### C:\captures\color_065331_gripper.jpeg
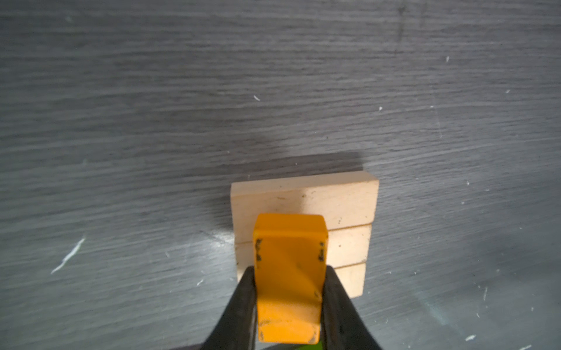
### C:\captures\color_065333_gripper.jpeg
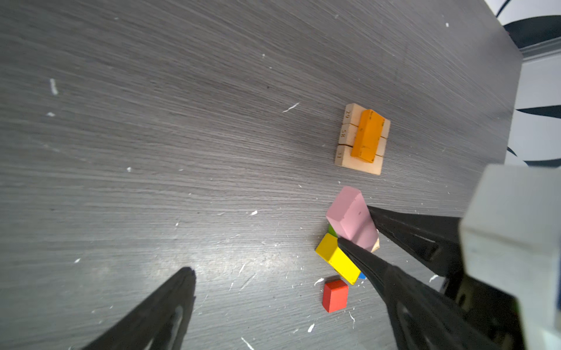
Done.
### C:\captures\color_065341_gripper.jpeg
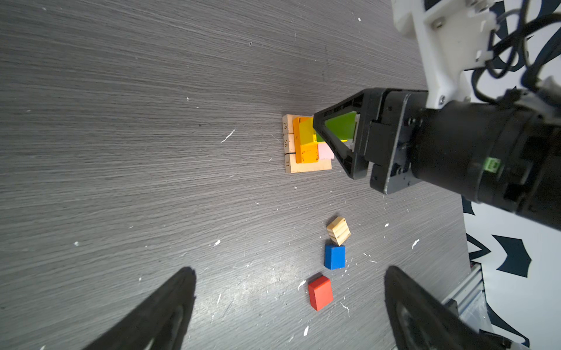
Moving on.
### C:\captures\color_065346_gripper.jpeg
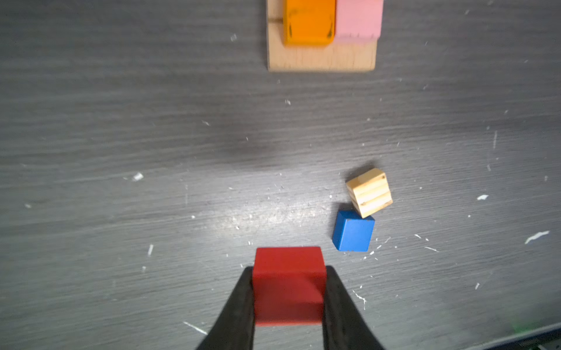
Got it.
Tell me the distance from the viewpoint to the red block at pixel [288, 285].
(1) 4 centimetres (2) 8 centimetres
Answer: (2) 8 centimetres
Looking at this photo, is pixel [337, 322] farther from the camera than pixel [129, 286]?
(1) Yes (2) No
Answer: (2) No
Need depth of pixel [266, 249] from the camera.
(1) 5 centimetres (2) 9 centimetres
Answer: (2) 9 centimetres
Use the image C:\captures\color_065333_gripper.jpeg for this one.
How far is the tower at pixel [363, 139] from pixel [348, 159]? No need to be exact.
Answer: 3 centimetres
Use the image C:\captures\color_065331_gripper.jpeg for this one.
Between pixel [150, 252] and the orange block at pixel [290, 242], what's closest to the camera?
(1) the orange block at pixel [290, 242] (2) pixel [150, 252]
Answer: (1) the orange block at pixel [290, 242]
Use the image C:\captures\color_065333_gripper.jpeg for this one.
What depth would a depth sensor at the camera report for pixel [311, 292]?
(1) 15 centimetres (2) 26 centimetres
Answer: (2) 26 centimetres
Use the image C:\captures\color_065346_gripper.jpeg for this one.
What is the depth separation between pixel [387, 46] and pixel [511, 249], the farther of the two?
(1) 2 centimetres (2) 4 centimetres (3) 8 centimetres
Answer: (3) 8 centimetres
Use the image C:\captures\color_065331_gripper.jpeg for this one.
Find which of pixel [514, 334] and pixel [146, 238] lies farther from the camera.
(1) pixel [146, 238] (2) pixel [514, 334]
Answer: (2) pixel [514, 334]
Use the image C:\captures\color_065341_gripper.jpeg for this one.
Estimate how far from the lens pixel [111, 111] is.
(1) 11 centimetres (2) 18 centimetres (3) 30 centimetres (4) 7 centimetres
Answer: (2) 18 centimetres
